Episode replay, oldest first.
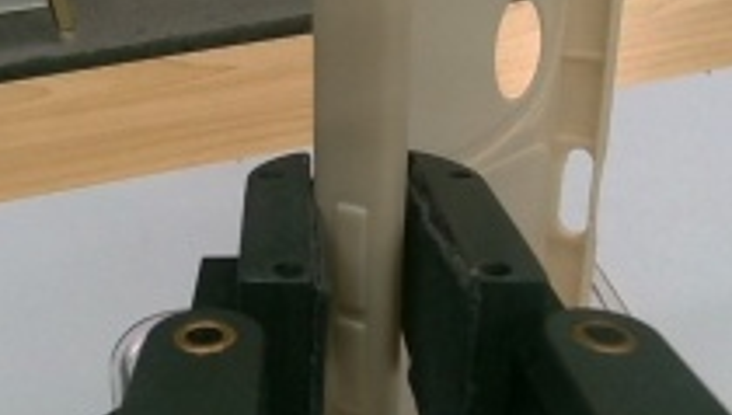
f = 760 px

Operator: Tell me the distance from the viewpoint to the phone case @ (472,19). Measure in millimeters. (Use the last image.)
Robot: It's roughly 153 mm from the lens.
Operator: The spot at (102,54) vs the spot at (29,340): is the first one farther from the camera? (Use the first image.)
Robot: Yes
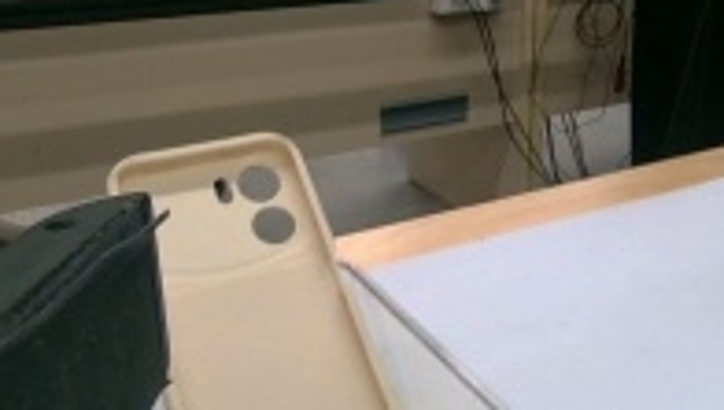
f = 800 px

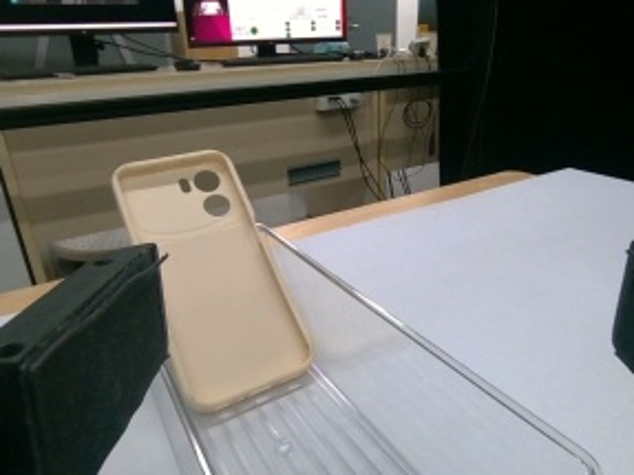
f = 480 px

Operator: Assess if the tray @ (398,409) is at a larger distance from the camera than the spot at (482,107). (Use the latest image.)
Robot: No
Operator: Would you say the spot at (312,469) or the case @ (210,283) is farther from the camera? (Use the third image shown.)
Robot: The case @ (210,283) is deeper.
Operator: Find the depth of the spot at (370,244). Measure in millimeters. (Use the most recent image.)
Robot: The spot at (370,244) sits about 479 mm away.
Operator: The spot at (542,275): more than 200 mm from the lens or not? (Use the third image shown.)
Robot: Yes
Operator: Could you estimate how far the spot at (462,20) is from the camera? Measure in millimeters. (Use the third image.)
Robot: The depth is 1410 mm.
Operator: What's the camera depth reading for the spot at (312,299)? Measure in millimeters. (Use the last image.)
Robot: Around 382 mm.
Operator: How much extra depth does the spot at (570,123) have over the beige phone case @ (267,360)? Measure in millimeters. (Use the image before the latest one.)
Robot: Depth difference is 1578 mm.
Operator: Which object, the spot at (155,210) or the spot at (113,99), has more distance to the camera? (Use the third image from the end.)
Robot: The farther one is the spot at (113,99).
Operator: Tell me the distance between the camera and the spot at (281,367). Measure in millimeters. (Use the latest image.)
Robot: The camera is 288 mm from the spot at (281,367).
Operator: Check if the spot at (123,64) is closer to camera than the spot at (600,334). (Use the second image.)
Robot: No
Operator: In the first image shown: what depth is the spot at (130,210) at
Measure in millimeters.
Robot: About 259 mm from the camera.
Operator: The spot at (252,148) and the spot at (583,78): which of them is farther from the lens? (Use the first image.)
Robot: That would be the spot at (252,148).
